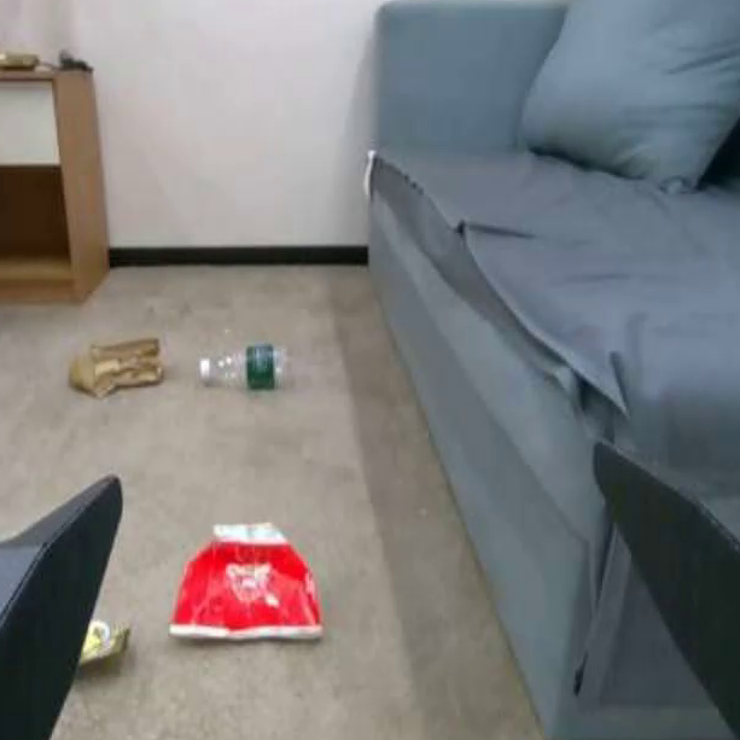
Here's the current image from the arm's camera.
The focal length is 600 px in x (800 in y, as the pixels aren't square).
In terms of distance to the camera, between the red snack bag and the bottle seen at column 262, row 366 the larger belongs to the bottle.
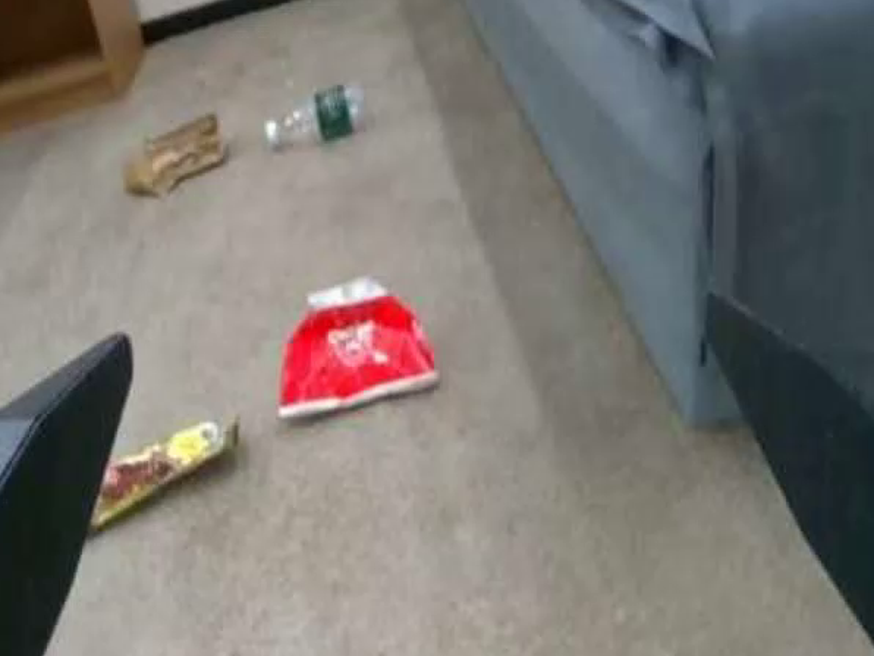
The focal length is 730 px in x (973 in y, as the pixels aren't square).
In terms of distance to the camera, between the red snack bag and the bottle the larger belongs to the bottle.
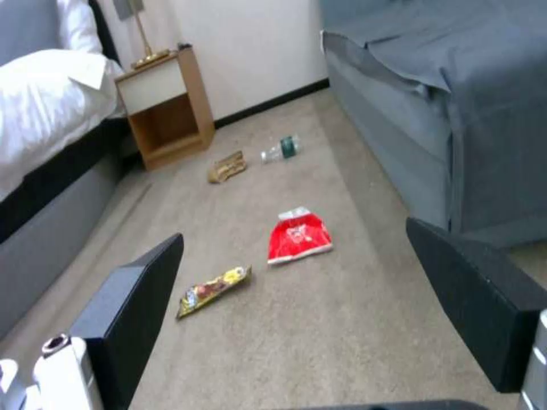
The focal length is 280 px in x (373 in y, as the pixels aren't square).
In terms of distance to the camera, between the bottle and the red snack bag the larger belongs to the bottle.
